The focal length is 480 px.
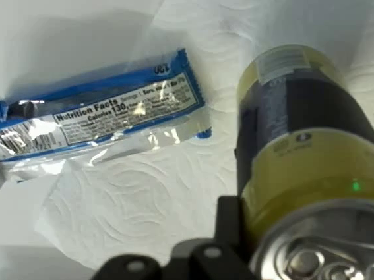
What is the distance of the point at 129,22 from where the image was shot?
0.882 ft

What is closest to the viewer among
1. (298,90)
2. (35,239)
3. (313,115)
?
(313,115)

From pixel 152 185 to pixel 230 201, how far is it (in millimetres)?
159

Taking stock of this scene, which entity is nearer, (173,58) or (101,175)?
(173,58)

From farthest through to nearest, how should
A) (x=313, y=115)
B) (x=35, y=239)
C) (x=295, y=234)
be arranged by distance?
(x=35, y=239) → (x=313, y=115) → (x=295, y=234)

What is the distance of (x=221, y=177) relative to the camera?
11.64 inches

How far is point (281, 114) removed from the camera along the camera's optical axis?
0.174 meters

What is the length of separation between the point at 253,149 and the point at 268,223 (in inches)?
1.65

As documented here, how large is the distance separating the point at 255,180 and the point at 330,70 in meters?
0.088

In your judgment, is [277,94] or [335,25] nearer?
[277,94]

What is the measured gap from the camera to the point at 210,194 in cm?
30.2

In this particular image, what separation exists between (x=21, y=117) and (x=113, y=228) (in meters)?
0.094

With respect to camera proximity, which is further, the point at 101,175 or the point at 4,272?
the point at 4,272

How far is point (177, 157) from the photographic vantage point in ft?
0.972

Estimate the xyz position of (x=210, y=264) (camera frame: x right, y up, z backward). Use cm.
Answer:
(0.6, -3.0, -11.5)

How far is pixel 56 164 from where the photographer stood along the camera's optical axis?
278mm

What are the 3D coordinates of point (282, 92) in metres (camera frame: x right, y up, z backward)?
(0.038, 0.019, -0.190)

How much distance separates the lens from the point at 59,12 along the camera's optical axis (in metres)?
0.274

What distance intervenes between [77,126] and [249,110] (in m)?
0.106

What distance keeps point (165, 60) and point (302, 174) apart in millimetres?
152

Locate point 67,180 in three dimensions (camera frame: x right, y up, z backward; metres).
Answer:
(-0.075, -0.026, -0.315)

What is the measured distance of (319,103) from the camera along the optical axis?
0.173 metres

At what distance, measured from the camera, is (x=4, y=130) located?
0.891 ft
